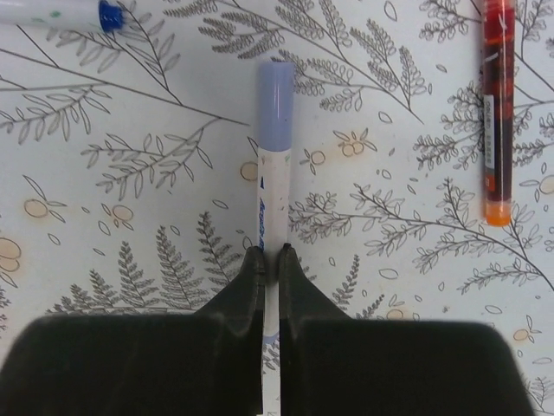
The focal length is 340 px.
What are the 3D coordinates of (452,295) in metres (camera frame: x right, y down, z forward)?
(0.089, 0.042, 0.172)

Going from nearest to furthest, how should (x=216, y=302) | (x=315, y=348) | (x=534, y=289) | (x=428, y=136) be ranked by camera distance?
(x=315, y=348) → (x=216, y=302) → (x=428, y=136) → (x=534, y=289)

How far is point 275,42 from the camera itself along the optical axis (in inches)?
4.72

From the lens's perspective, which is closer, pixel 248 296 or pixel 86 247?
pixel 248 296

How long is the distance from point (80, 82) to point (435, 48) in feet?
0.425

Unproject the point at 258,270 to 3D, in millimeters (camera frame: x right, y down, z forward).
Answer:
(-6, 20, 113)

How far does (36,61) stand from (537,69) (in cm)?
18.5

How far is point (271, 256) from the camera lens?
0.136 meters

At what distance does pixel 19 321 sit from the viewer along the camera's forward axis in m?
0.156

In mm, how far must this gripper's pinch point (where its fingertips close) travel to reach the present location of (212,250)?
27

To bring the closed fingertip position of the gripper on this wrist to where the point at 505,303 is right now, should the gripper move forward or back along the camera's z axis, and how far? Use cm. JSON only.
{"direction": "forward", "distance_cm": 2.9}

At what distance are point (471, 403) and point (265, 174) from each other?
106 millimetres

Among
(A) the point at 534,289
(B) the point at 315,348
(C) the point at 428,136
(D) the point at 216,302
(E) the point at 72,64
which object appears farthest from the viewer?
(A) the point at 534,289

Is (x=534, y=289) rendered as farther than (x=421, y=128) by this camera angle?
Yes

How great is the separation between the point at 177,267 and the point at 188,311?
0.98 inches

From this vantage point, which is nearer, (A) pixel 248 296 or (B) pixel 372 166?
(A) pixel 248 296

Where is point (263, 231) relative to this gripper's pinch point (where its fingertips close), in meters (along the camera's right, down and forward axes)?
(-0.004, -0.011, -0.009)

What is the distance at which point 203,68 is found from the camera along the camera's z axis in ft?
0.397

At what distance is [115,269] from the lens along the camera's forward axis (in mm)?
150

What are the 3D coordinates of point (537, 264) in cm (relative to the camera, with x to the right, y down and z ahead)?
(13.1, 2.7, 17.0)

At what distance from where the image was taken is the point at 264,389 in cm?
18.7

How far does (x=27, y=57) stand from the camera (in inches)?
4.53

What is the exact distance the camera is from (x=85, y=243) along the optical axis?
14.3 cm

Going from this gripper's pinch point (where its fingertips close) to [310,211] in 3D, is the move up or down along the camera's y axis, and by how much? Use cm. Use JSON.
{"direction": "up", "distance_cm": 1.9}

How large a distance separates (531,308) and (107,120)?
0.224 metres

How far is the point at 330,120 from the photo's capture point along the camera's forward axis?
5.21 inches

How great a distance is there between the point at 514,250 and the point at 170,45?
0.178 m
